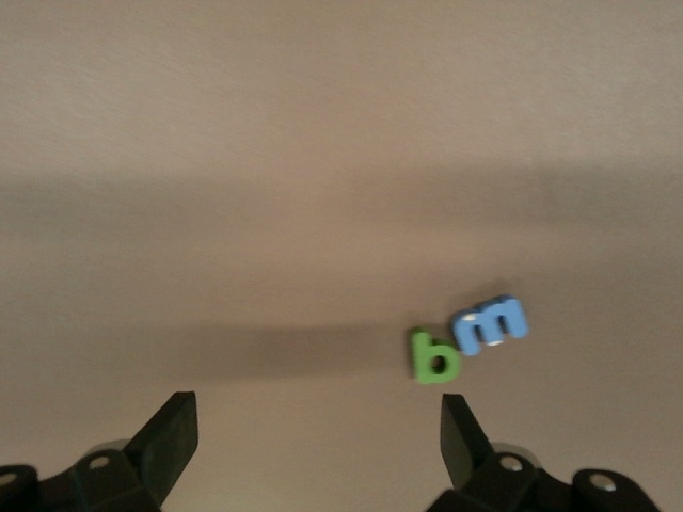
how far away is pixel (578, 335) from the camera in this shot
[a] 23.3 cm
[b] 11.3 cm
a
Need depth of pixel (435, 396) from the camera.
[a] 7.8 cm
[b] 24.3 cm
[c] 13.8 cm
[d] 4.5 cm
b
Pixel (525, 130) is how far from pixel (616, 109)?
[a] 4.5 cm
[b] 8.5 cm
[c] 16.0 cm
a
What's the range from the camera to pixel (149, 430)?
[a] 22.4 cm
[b] 41.7 cm
[c] 12.1 cm
c
From this vantage point, how far off is pixel (428, 458)?
[a] 15.2 cm
[b] 42.8 cm
[c] 25.5 cm
c
What is the distance between the camera and pixel (2, 226)?
[a] 51.1 cm
[b] 33.1 cm
[c] 21.4 cm
c
